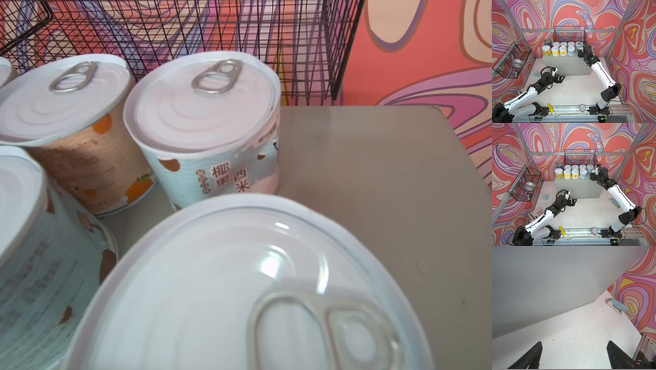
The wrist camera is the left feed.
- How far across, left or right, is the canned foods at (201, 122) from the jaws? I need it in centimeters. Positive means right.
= -1.8
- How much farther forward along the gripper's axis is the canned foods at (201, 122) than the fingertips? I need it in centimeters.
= 4.1
